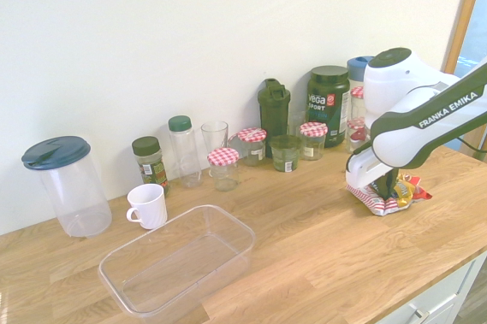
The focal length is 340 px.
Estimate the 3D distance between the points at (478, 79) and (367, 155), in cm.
29.1
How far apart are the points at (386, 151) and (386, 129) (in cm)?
3.5
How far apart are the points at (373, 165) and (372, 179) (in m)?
0.034
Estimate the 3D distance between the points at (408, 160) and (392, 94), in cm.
13.2
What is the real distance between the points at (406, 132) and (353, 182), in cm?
22.3
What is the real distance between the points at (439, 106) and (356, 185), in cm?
28.5
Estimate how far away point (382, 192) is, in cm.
79.2
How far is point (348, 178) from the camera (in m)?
0.710
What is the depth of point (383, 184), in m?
0.758
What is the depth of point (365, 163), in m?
0.674
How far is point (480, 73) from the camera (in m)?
0.383
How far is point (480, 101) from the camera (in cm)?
39.7
